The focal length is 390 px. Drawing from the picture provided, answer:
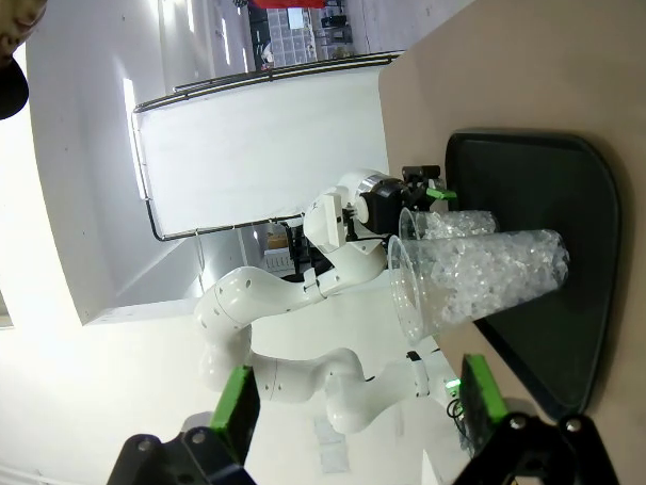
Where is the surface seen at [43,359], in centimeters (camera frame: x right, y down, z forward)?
(-203.1, 83.3, 214.0)

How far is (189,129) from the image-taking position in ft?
7.680

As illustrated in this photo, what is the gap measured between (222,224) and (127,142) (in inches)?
58.82

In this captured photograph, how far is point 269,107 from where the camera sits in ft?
7.451

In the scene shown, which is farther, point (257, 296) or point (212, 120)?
point (212, 120)

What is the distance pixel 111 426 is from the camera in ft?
7.199

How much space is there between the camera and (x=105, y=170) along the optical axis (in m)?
2.712

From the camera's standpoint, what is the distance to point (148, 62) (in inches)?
137.16

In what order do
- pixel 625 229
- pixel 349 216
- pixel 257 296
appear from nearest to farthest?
pixel 625 229, pixel 349 216, pixel 257 296

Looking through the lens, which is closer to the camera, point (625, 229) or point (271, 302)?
point (625, 229)

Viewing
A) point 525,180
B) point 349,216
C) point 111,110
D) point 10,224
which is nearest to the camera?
point 525,180

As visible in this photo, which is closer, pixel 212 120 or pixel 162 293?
pixel 212 120

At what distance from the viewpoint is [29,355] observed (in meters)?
2.138

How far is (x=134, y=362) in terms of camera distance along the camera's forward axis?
2.110 m

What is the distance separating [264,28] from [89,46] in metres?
4.797

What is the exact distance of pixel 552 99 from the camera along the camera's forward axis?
0.269 metres

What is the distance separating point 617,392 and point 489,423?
0.234 m

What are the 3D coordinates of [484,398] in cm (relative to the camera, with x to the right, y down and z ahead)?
(5.0, 4.8, 10.3)

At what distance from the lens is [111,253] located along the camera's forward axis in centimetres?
270.3

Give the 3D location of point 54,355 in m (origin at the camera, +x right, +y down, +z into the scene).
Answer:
(-1.890, 0.781, 2.132)

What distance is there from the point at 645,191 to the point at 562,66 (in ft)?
0.411

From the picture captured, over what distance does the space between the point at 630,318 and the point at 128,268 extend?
3.278 meters

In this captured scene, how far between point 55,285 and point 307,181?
1803mm
